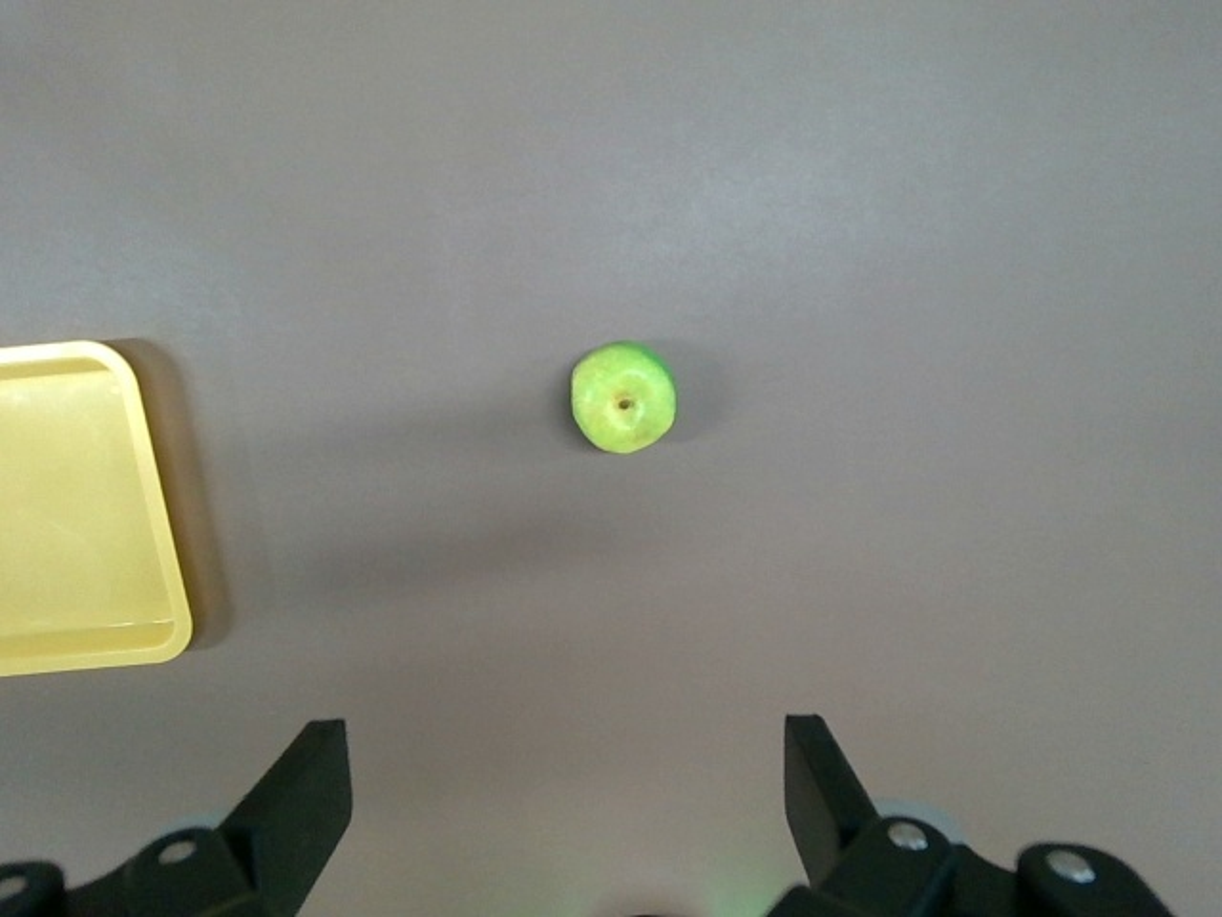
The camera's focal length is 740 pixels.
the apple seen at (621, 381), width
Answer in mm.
About 73mm
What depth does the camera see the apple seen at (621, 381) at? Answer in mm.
About 506mm
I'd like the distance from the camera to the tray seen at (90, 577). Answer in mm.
About 613mm
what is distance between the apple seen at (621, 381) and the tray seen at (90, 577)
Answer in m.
About 0.482m
